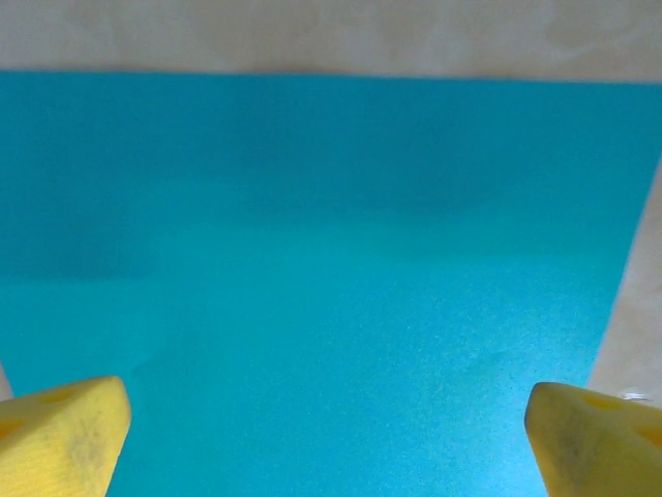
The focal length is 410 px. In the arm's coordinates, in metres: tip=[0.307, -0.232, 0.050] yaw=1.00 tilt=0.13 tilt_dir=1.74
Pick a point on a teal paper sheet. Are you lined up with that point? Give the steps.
Teal paper sheet: pixel (329, 276)
Going straight down, the gripper lands at: (316, 319)
Gap right in the picture ≈ 0.004 m
Gap up in the picture ≈ 0.014 m
Picture right, in the arm's axes = (cos(yaw), sin(yaw)) = (cos(1.00), sin(1.00)) = (0.540, 0.841)
Picture up, in the arm's axes = (-sin(yaw), cos(yaw)) = (-0.841, 0.540)
Move = gap right × picture right + gap up × picture up = 0.004 × (0.540, 0.841) + 0.014 × (-0.841, 0.540) = (-0.010, 0.011) m
Target = tip + move = (0.307, -0.232) + (-0.010, 0.011) = (0.297, -0.221) m
Distance to move = √((-0.010)² + 0.011²) = 0.015 m
Lined up (within 0.02 m)? 0.015 < 0.02, so yes
